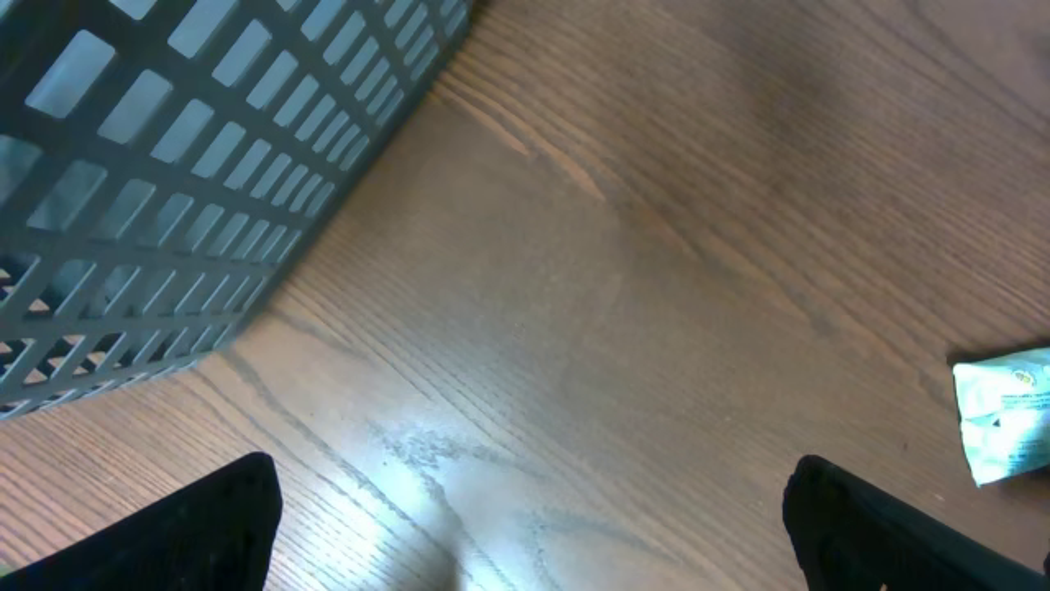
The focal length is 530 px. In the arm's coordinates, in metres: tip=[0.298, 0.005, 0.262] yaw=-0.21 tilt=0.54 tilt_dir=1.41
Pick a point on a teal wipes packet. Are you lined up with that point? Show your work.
Teal wipes packet: at (1004, 383)
Spot straight below the gripper: (538, 379)
Error right in the picture ≈ 0.313 m
Error up in the picture ≈ 0.002 m
Picture right, in the arm's axes = (cos(yaw), sin(yaw)) = (cos(-0.21), sin(-0.21)) = (0.978, -0.208)
Picture up, in the arm's axes = (-sin(yaw), cos(yaw)) = (0.208, 0.978)
Move = error right · picture right + error up · picture up = 0.313 · (0.978, -0.208) + 0.002 · (0.208, 0.978) = (0.307, -0.063) m
New position = tip + move = (0.298, 0.005) + (0.307, -0.063) = (0.605, -0.058) m
Length of the move = √(0.307² + (-0.063)²) = 0.313 m
Lined up (within 0.02 m)? 0.313 ≥ 0.02, so no
